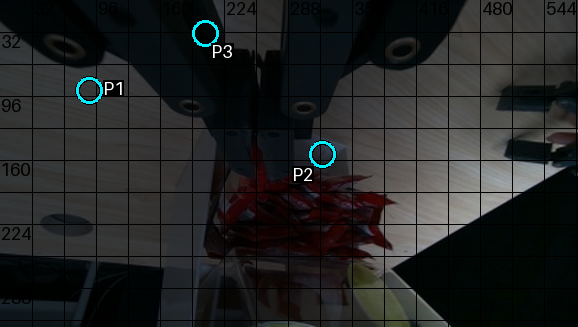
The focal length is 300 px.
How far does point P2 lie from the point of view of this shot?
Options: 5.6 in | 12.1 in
12.1 in
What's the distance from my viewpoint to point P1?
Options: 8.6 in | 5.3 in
8.6 in
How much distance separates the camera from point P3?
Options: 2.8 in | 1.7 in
2.8 in
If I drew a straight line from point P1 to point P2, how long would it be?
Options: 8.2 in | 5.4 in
8.2 in
